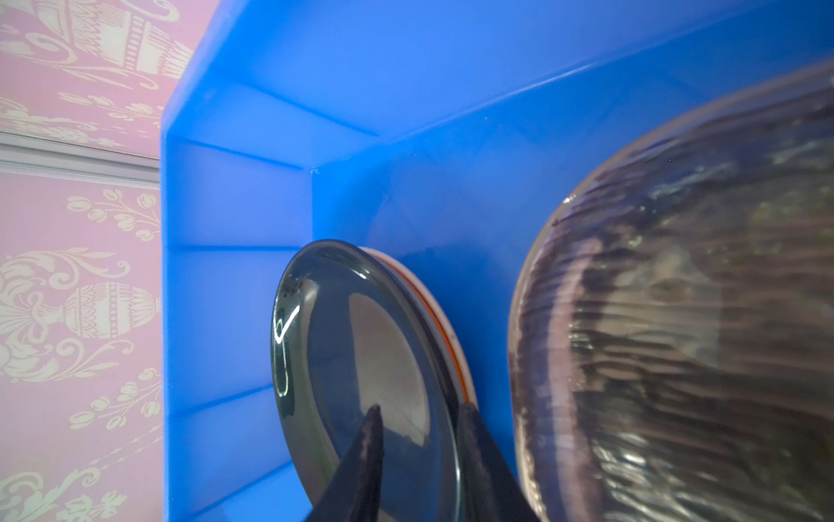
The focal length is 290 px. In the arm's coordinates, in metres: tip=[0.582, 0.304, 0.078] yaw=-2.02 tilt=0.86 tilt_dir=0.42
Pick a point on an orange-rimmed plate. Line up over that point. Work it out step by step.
Orange-rimmed plate: pixel (444, 325)
Where the gripper would land: (442, 409)
Offset right in the image ≈ -0.007 m
Offset up in the image ≈ 0.026 m
Image right, in the arm's axes = (cos(yaw), sin(yaw)) = (cos(-2.02), sin(-2.02)) = (-0.434, -0.901)
Image up, in the arm's axes = (-sin(yaw), cos(yaw)) = (0.901, -0.434)
Move = offset right * image right + offset up * image up = -0.007 * (-0.434, -0.901) + 0.026 * (0.901, -0.434) = (0.026, -0.005) m
Target = tip + move = (0.582, 0.304) + (0.026, -0.005) = (0.608, 0.299) m
Length of the move = sqrt(0.026^2 + (-0.005)^2) = 0.026 m
Lined up to begin with (within 0.02 m)? 0.026 >= 0.02, so no
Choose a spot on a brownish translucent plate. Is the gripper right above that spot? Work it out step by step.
Brownish translucent plate: pixel (677, 316)
Where the gripper would land: (442, 409)
Offset right in the image ≈ 0.063 m
Offset up in the image ≈ 0.035 m
Image right, in the arm's axes = (cos(yaw), sin(yaw)) = (cos(-2.02), sin(-2.02)) = (-0.434, -0.901)
Image up, in the arm's axes = (-sin(yaw), cos(yaw)) = (0.901, -0.434)
Move = offset right * image right + offset up * image up = 0.063 * (-0.434, -0.901) + 0.035 * (0.901, -0.434) = (0.004, -0.072) m
Target = tip + move = (0.582, 0.304) + (0.004, -0.072) = (0.586, 0.232) m
Length of the move = sqrt(0.004^2 + (-0.072)^2) = 0.072 m
Lined up (within 0.02 m)? 0.072 >= 0.02, so no
